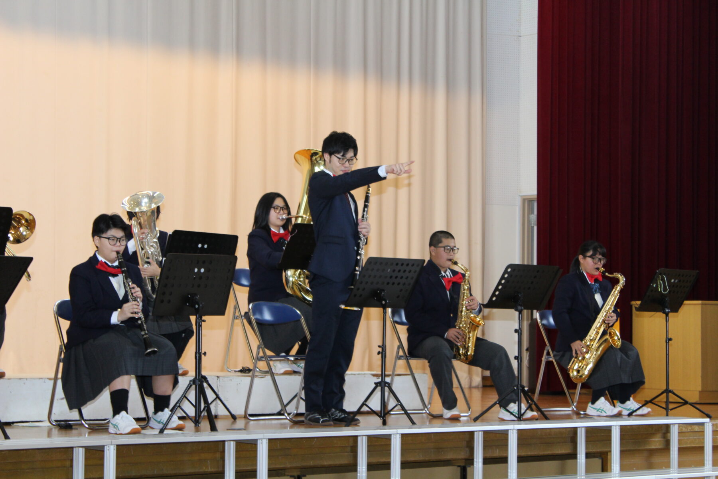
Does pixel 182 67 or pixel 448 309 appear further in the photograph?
pixel 182 67

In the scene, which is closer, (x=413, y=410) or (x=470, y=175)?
(x=413, y=410)

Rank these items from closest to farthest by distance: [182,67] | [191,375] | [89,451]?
[89,451] → [191,375] → [182,67]

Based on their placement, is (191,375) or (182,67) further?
(182,67)

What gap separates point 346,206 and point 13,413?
2177 mm

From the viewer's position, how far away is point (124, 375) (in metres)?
8.07

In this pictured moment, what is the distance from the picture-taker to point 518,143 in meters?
16.9

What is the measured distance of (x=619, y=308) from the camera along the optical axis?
15124mm

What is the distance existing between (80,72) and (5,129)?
89 cm

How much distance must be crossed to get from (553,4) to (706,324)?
3863 mm

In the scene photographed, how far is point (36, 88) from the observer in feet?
42.1

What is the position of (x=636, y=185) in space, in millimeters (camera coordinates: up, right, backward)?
(498, 2557, -15381)

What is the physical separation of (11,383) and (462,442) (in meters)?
2.48

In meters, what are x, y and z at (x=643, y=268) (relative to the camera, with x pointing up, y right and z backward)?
(-0.27, 2.62, -15.38)

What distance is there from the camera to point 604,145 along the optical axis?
50.4ft

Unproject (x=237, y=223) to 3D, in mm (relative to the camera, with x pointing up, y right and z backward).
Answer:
(138, -1030, -14204)

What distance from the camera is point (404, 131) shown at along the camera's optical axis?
15.6 meters

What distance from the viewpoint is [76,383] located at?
27.0 feet

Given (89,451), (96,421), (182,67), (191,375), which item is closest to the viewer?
(89,451)

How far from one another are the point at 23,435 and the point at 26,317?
476 centimetres

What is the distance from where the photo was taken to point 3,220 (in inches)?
307

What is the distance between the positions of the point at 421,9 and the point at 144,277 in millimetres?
7668

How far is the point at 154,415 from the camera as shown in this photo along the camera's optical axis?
8.54 m
